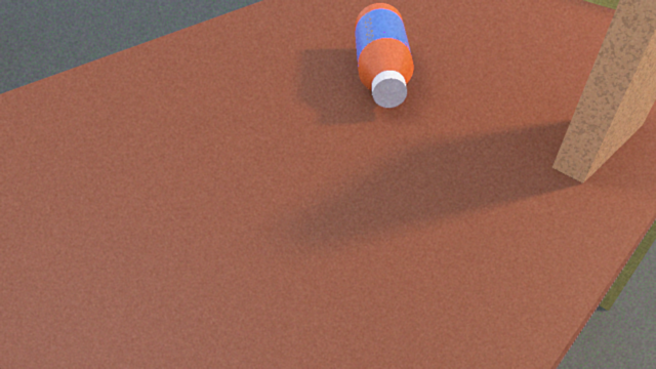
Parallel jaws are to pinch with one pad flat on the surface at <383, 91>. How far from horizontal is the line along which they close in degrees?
0

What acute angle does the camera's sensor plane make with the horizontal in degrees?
49

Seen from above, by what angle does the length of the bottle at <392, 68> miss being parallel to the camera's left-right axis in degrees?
90

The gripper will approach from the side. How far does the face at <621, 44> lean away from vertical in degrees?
0

